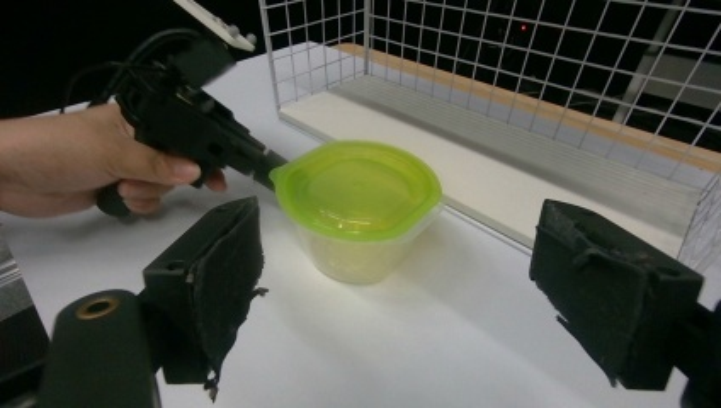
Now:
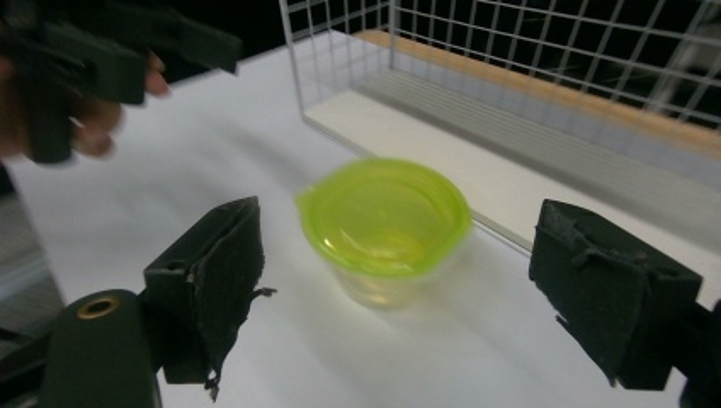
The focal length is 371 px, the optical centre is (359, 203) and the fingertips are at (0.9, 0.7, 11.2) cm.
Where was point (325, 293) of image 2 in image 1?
[299, 270]
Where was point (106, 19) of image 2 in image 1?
out of view
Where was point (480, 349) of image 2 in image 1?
[456, 322]
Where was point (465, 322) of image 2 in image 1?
[440, 297]
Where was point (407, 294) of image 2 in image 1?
[381, 270]
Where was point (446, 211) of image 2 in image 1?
[418, 186]
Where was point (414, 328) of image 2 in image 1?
[391, 305]
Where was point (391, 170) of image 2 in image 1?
[366, 152]
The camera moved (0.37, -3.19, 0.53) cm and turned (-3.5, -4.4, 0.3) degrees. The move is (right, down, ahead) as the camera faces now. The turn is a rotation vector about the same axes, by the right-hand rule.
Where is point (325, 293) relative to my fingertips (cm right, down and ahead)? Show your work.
Match in image 1: (299, 270)
Lens distortion: small
Without the rotation = (299, 270) rotated by (3.5, 4.4, -0.3) degrees = (329, 247)
Parallax in y = 247 - 293 = -46 px
Pixels from centre = 247 - 203 = 44 px
Depth = (focal length × move down - pixels from centre × move ahead) / parallax = (371 × (-3.19) - 44 × 0.53) / (-46) = (-1183.49 - 23.32) / (-46) = -1206.81 / (-46) = 26.2 cm
Right of the camera = (x - centre x) × depth / focal length = (325 - 359) × 26.2 / 371 = -2.4 cm
Down from the camera = (y - centre y) × depth / focal length = (293 - 203) × 26.2 / 371 = 6.4 cm
Offset = (right, down, depth) - fingertips = (-2.4, 6.4, 26.2) - (0.9, 0.7, 11.2) = (-3.3, 5.7, 15.0) cm
Between the fingers? no
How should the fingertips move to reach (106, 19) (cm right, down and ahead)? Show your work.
Match in image 1: out of view, so can't triangulate
Estimated depth ≈ 21.4 cm
Right of the camera ≈ -14.8 cm
Down from the camera ≈ -10.8 cm
Offset = (right, down, depth) - fingertips = (-14.8, -10.8, 21.4) - (0.9, 0.7, 11.2) = (-15.7, -11.5, 10.2) cm
Between the fingers? no
